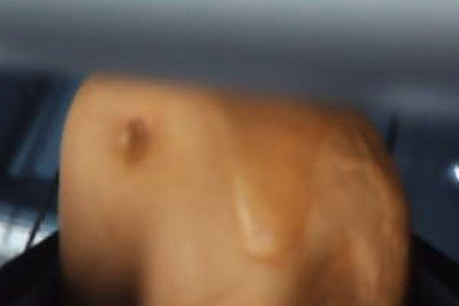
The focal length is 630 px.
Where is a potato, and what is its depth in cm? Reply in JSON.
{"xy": [235, 240], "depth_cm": 8.5}
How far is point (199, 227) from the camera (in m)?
0.087
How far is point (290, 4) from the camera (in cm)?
8.5
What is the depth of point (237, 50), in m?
0.095
